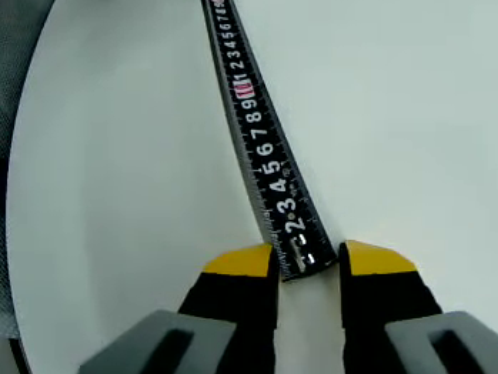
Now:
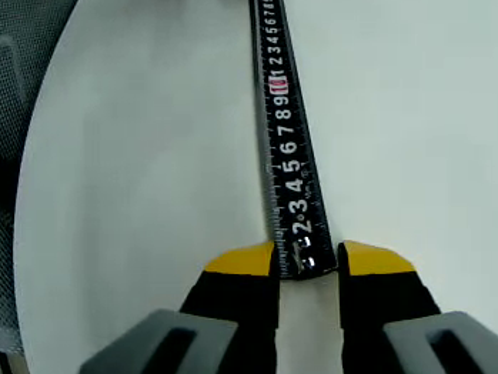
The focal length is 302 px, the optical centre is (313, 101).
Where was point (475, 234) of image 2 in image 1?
[416, 172]
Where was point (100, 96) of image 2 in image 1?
[73, 93]
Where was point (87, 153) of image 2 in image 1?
[65, 142]
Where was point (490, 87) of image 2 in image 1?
[426, 34]
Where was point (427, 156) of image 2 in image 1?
[359, 101]
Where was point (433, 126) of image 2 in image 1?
[365, 74]
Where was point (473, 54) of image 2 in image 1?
[408, 7]
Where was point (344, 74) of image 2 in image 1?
[279, 40]
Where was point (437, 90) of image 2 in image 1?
[369, 42]
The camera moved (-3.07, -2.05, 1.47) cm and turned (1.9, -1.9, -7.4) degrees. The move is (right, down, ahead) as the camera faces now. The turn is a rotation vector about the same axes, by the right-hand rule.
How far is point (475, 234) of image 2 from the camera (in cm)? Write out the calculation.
Match in image 1: (416, 172)
Lens distortion: too large to triangulate
Estimated depth ≈ 12.7 cm
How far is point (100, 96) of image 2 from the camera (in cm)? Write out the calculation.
Match in image 1: (73, 93)
Lens distortion: too large to triangulate
Estimated depth ≈ 17.4 cm
